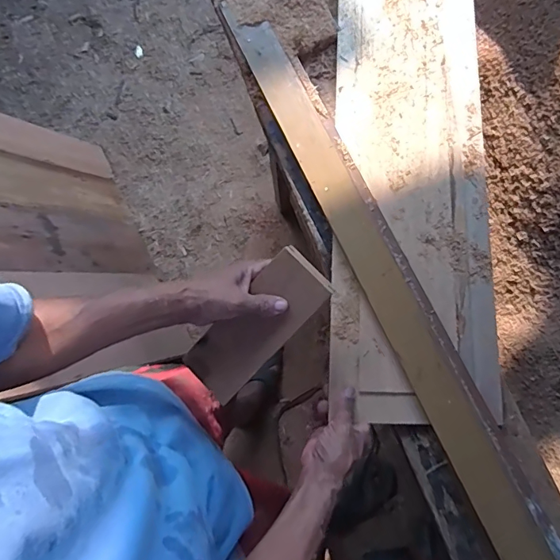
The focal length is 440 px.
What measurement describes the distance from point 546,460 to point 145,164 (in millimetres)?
1425

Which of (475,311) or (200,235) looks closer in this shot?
(475,311)

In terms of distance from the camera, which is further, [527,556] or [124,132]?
[124,132]

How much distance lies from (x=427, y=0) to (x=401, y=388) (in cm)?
66.0

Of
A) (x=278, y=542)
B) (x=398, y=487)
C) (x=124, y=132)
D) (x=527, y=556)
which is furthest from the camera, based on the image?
(x=124, y=132)

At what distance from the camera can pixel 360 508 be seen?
1244mm

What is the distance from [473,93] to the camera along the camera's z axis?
2.261 ft

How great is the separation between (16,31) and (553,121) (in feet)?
6.139

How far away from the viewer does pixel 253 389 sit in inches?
51.41

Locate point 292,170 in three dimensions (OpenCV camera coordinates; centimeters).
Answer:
(2.3, -18.2, 71.5)

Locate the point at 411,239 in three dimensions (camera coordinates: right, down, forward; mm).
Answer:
(202, -62, 651)

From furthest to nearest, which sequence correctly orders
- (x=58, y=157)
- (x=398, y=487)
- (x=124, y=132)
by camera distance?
1. (x=124, y=132)
2. (x=58, y=157)
3. (x=398, y=487)

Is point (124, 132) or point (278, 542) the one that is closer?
point (278, 542)

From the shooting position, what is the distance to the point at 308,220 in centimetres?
71.3

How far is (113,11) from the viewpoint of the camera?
5.447ft

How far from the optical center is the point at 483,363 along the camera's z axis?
0.623 meters

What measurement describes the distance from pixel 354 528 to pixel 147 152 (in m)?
1.309

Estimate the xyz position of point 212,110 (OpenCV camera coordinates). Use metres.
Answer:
(-0.230, -0.597, 1.531)

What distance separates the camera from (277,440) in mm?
1368

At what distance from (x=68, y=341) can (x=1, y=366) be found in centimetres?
5.7

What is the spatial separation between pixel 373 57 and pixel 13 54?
5.053 feet

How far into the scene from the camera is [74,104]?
160.5cm

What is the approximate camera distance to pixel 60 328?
0.497m
